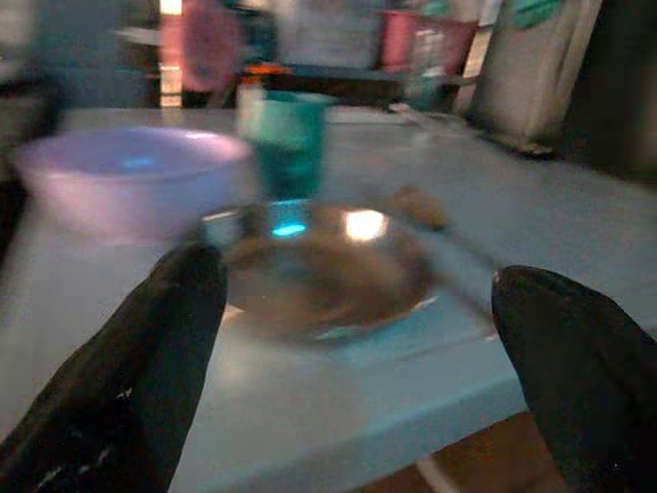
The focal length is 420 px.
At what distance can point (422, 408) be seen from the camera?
0.21 m

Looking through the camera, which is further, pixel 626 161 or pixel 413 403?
pixel 626 161

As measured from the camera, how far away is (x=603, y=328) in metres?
0.07

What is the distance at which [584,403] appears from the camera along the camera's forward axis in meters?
0.07

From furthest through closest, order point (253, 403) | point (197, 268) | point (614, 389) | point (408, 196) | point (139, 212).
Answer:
1. point (408, 196)
2. point (139, 212)
3. point (253, 403)
4. point (197, 268)
5. point (614, 389)

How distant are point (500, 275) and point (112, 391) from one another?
8.4 centimetres

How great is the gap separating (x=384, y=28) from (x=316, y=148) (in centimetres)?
66.9

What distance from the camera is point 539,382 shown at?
79 mm

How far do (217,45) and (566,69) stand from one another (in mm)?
712

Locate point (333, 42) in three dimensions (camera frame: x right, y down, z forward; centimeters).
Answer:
(0.4, -43.0, 88.5)

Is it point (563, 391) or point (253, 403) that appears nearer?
point (563, 391)

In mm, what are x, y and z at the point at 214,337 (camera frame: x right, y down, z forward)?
(-26, 21, 93)

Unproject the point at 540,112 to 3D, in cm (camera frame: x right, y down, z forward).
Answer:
(47.2, -29.8, 93.4)

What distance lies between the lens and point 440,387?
21.4 centimetres

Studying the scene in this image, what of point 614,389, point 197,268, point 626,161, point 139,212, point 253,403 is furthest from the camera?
point 626,161

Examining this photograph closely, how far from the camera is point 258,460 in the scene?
0.570 ft

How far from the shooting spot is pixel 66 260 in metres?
0.29

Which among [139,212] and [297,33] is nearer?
[139,212]

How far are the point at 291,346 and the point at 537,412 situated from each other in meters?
0.17

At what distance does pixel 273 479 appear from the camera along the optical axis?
0.583 feet

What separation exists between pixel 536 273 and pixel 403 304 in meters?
0.16

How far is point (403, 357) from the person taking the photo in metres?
0.23

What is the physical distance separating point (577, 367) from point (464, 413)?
0.563 feet
